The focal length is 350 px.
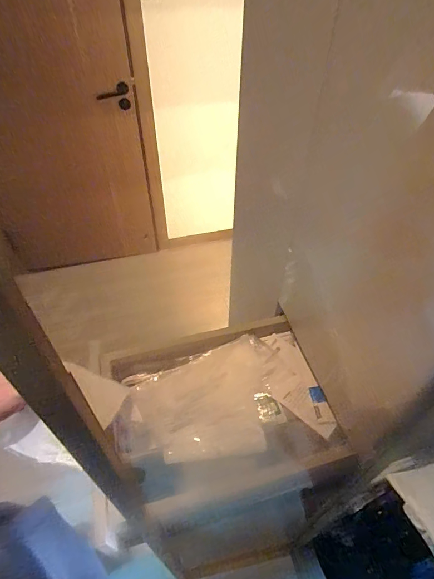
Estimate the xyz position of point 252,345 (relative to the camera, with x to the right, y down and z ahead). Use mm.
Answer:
(78, 121, 765)

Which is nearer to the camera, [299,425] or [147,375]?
[299,425]

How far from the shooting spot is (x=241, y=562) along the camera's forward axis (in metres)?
1.083

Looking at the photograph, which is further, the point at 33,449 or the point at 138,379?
the point at 138,379

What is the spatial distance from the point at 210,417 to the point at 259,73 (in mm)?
757

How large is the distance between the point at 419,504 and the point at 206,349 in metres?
0.467

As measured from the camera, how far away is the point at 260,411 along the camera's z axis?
25.90 inches

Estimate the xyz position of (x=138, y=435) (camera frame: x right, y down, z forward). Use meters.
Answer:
(-0.146, 0.273, 0.661)

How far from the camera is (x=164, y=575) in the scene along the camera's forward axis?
1089 millimetres

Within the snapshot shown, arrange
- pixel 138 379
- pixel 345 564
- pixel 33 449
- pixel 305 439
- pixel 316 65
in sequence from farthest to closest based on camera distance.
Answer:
1. pixel 345 564
2. pixel 316 65
3. pixel 138 379
4. pixel 305 439
5. pixel 33 449

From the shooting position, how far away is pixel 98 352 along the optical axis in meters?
0.737

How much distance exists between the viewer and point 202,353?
0.768 m

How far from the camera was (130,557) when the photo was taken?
1076 mm

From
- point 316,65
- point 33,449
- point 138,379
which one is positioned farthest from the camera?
point 316,65

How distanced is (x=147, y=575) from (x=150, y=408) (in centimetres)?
75.2

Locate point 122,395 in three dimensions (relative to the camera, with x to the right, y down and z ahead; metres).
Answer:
(-0.153, 0.171, 0.574)

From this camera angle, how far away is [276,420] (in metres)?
0.657

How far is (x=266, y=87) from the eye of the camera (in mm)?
826

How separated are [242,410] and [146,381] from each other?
0.229 metres

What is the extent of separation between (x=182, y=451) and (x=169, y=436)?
3.4cm

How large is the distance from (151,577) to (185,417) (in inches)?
30.92

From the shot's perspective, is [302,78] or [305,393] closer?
[305,393]

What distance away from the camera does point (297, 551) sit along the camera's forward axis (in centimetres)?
112.1
